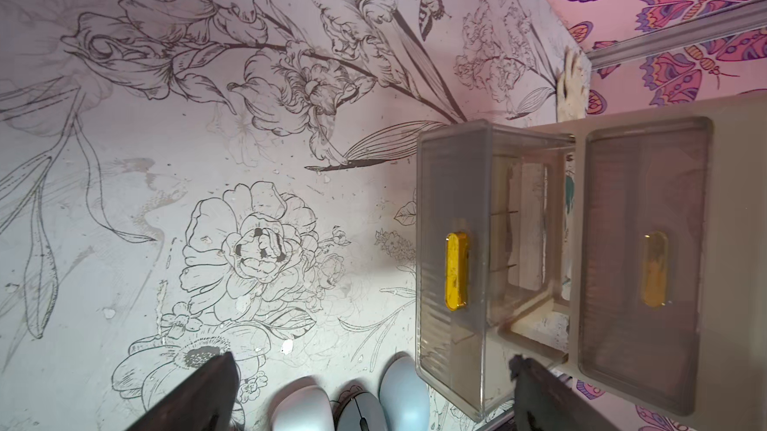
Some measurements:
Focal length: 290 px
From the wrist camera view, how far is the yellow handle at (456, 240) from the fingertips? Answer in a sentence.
The yellow handle at (456, 240) sits 12 cm from the gripper's fingertips.
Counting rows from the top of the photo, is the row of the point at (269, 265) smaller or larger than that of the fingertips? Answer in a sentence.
The row number is smaller for the point at (269, 265).
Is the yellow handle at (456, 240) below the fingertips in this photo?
No.
